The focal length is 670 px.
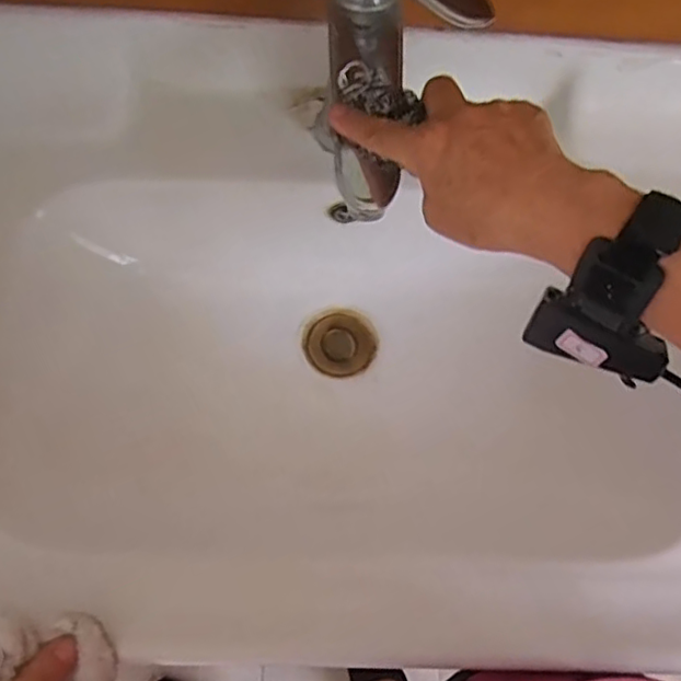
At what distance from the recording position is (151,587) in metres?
0.453

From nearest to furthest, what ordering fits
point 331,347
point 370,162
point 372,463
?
1. point 370,162
2. point 372,463
3. point 331,347

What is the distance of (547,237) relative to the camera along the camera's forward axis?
317 mm

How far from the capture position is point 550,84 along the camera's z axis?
55.1 cm

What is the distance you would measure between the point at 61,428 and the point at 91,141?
0.755ft

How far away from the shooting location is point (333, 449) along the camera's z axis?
581 millimetres

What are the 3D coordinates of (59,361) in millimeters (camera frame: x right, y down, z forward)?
(-216, 16, 516)

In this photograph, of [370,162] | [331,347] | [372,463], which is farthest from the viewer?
[331,347]

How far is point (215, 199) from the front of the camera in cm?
60.0

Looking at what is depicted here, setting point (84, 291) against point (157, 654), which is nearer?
point (157, 654)

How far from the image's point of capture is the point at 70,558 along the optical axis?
1.473 feet

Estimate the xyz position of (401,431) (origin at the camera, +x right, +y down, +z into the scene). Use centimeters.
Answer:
(5.4, 8.1, 59.1)

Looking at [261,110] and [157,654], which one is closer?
[157,654]

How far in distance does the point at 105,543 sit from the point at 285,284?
277 mm

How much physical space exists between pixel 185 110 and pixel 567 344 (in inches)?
15.22

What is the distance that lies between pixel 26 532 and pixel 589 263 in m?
0.392

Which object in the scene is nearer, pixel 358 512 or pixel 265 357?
pixel 358 512

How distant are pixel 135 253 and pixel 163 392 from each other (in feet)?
0.393

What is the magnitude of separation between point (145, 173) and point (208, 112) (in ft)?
0.249

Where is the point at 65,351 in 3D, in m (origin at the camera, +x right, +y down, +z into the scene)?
(-0.214, 0.009, 0.521)

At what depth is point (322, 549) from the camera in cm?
50.6

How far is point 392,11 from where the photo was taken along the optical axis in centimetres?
42.6

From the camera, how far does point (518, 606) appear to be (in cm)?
44.5
